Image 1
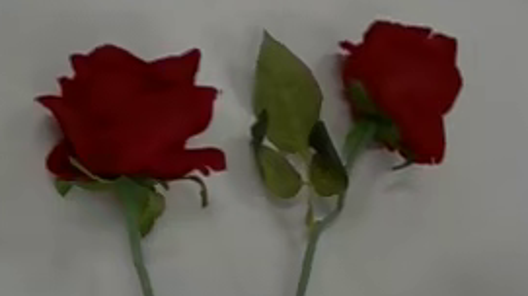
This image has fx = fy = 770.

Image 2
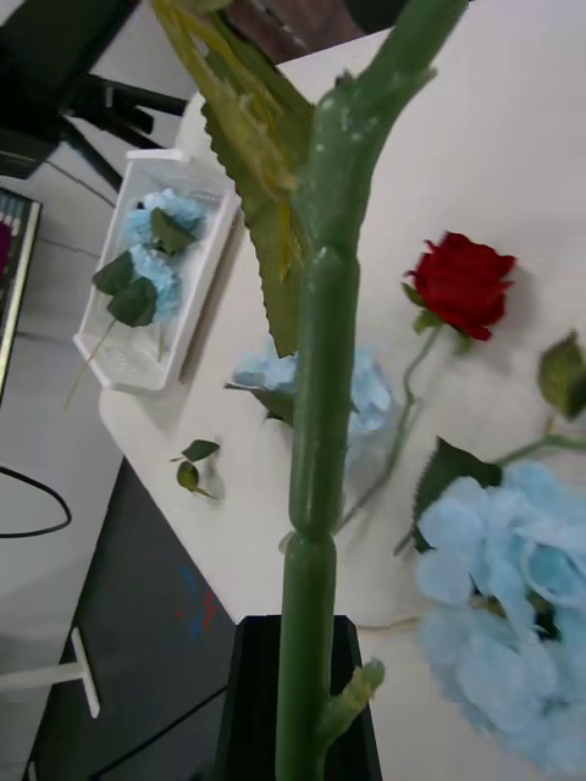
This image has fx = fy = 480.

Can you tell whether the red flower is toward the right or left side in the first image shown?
right
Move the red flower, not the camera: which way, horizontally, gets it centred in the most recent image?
left
